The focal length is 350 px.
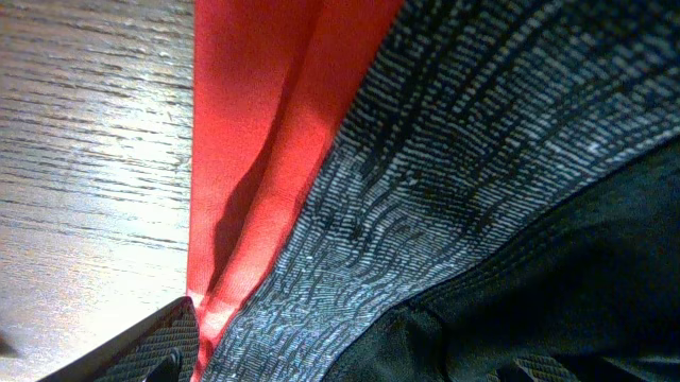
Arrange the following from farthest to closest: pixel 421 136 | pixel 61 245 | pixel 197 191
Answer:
pixel 61 245 → pixel 197 191 → pixel 421 136

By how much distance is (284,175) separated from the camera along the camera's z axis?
0.241 feet

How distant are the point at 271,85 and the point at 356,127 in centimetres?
1.7

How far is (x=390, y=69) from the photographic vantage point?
5.6 cm

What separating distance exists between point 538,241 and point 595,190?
1.7 cm

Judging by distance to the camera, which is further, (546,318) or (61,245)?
(61,245)

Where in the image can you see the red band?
[266,117]

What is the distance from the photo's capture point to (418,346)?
0.11m

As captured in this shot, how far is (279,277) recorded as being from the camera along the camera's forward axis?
9.3 centimetres

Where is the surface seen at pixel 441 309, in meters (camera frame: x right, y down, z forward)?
(0.029, 0.035, 0.101)

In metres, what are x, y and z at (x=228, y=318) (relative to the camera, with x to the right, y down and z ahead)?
(-0.036, 0.041, 0.110)

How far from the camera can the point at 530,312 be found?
0.09 meters

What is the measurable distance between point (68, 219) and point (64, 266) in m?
0.03

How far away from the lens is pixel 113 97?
6.6 cm

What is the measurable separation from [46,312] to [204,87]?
157 millimetres

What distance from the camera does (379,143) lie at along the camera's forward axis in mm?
65

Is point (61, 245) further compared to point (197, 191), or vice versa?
point (61, 245)

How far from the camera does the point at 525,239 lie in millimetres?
80
